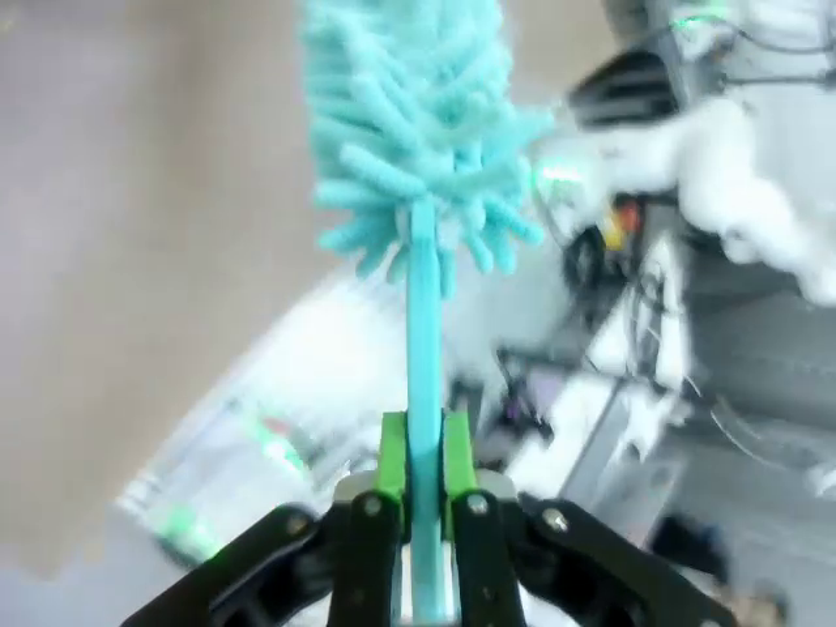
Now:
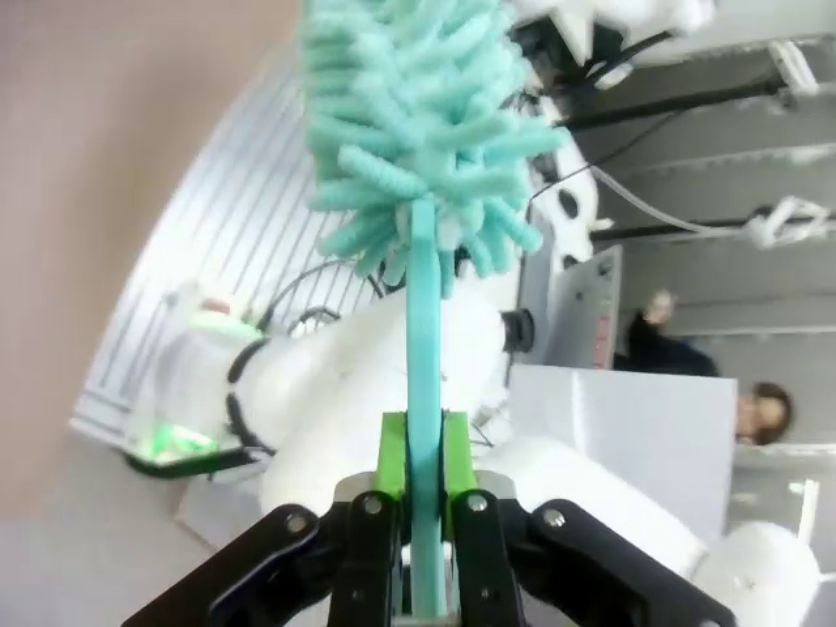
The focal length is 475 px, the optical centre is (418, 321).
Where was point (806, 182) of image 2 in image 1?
out of view
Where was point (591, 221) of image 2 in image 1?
[666, 413]
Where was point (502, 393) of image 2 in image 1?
hidden
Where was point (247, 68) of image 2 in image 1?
hidden
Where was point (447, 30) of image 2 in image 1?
moved
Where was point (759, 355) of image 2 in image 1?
[772, 573]
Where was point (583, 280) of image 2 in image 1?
[636, 483]
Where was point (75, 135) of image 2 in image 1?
[172, 250]
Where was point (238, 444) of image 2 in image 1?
hidden
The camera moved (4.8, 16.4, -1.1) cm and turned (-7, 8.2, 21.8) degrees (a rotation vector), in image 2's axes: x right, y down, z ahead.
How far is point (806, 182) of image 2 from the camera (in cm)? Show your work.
Match in image 1: out of view, so can't triangulate
Depth by eye ≈ 211.4 cm
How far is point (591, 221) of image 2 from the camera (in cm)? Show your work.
Match in image 1: (666, 413)
Lens distortion: too large to triangulate
Depth by eye ≈ 143.5 cm
